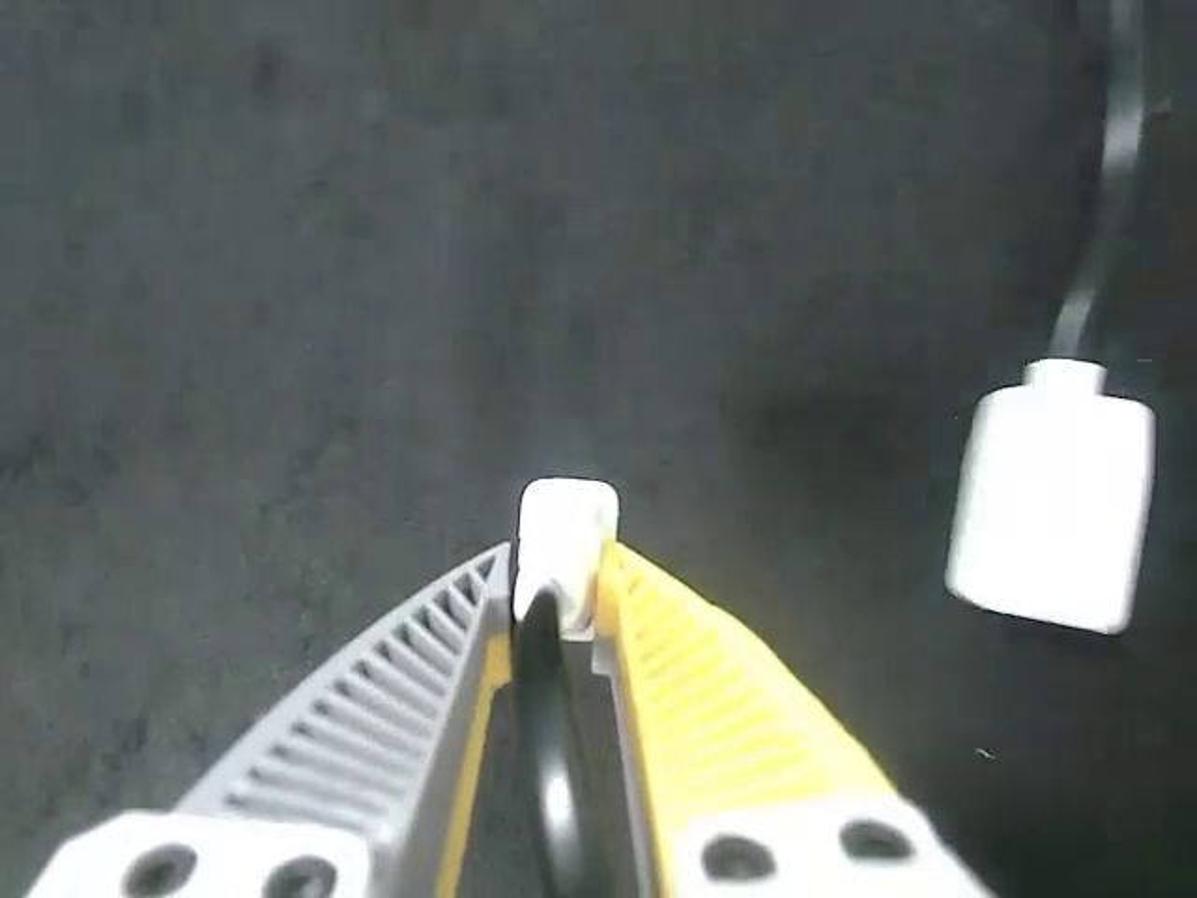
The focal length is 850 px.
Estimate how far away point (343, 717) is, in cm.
9.2
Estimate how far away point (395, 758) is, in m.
0.087
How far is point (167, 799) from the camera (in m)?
0.221
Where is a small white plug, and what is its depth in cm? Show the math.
Location: (563, 522)
Edges: (517, 553), (599, 562)
Span in pixels = √((599 − 517)² + (562 − 553)²) = 82 px
Physical span ≈ 1.3 cm
Depth = focal length × physical span ÷ span in pixels = 850 × 1.3 ÷ 82 = 13.5 cm
